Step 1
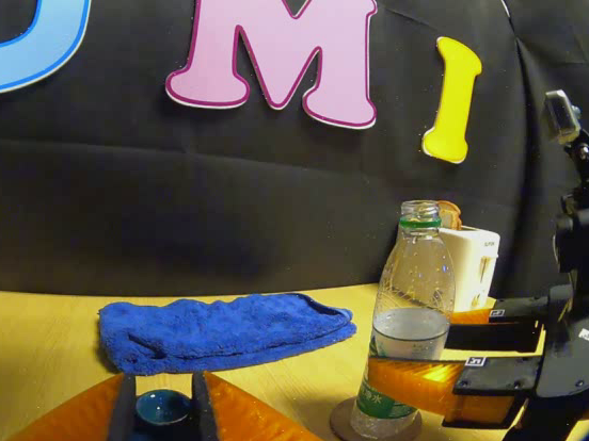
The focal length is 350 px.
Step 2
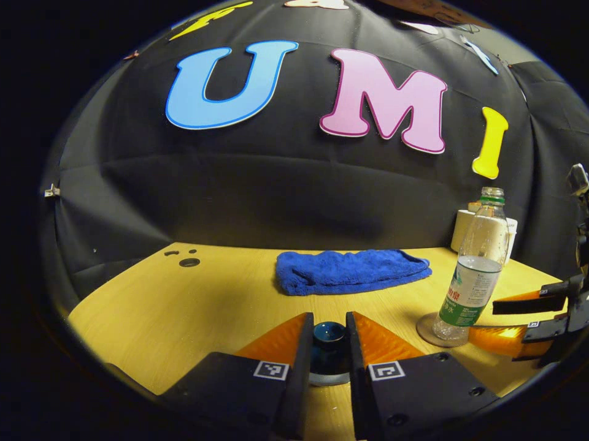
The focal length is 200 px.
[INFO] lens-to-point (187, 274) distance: 384mm.
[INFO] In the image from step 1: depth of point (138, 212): 451mm.
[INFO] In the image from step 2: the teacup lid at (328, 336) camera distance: 112mm.
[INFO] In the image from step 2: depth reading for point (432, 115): 363mm.
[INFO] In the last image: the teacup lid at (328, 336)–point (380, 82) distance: 564mm.
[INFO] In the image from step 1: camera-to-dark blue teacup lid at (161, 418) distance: 106mm.
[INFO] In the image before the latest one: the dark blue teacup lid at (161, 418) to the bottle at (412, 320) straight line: 172mm.
